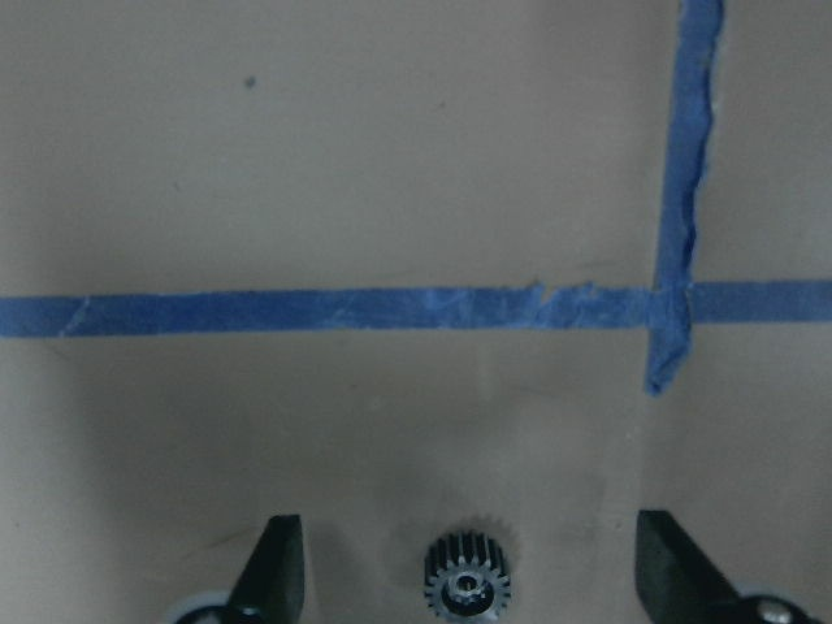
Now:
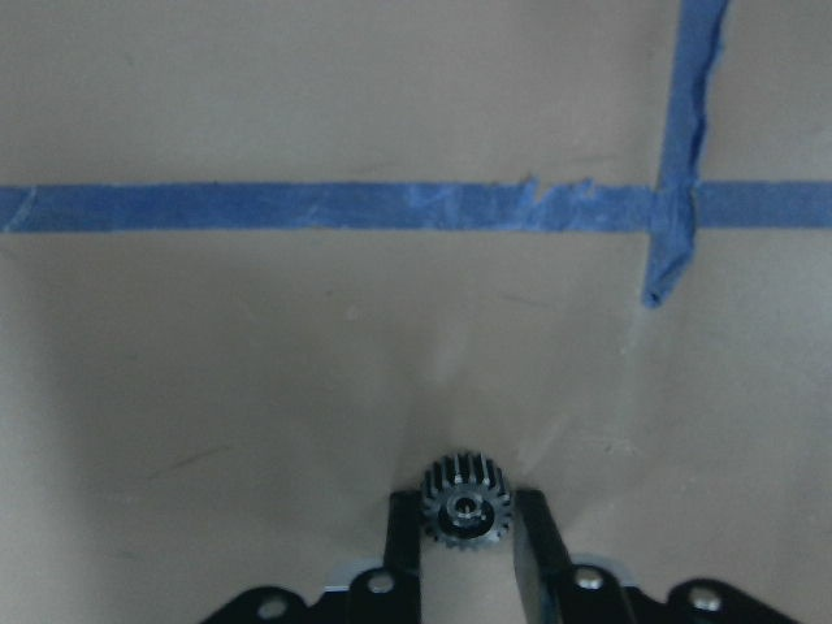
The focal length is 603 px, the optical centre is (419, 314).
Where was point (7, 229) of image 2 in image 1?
[62, 334]
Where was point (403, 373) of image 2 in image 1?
[423, 458]
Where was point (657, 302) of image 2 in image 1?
[657, 390]
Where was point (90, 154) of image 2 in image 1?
[139, 267]
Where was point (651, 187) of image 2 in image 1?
[649, 289]
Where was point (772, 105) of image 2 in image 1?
[756, 215]
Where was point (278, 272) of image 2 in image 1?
[307, 368]
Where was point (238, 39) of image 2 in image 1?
[273, 168]
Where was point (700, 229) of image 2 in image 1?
[695, 324]
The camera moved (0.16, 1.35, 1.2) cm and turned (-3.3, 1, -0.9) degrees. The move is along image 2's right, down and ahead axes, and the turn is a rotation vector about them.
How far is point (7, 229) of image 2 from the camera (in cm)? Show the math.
Match in image 1: (62, 334)
Lens distortion: small
Corrected for the turn = (62, 334) rotated by (3.3, -1, 0.9) degrees = (48, 294)
Disparity in y = 294 − 229 = 65 px
Pixels from centre = 294 − 314 = -20 px
Depth = (focal length × move down − pixels from centre × move ahead) / disparity = (603 × 1.35 − (-20) × 1.2) / 65 = (814.05 − (-24)) / 65 = 838.05 / 65 = 12.9 cm
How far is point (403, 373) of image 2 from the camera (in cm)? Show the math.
Match in image 1: (423, 458)
Lens distortion: small
Corrected for the turn = (423, 458) rotated by (3.3, -1, 0.9) degrees = (411, 422)
Disparity in y = 422 − 373 = 49 px
Pixels from centre = 422 − 314 = 108 px
Depth = (focal length × move down − pixels from centre × move ahead) / disparity = (603 × 1.35 − 108 × 1.2) / 49 = (814.05 − 129.6) / 49 = 684.45 / 49 = 14.0 cm
